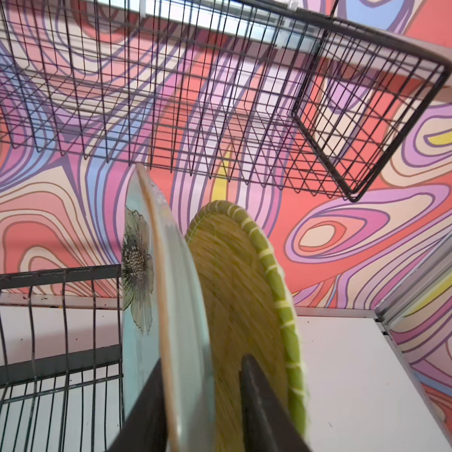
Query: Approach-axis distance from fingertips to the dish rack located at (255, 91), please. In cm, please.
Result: 29 centimeters
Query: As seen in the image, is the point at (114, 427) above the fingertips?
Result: No
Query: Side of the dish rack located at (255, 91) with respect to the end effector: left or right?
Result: Right
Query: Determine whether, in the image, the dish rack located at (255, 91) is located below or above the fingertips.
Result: Above
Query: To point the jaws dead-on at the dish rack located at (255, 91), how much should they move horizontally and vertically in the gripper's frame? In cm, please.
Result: Right by 7 centimeters / up by 9 centimeters
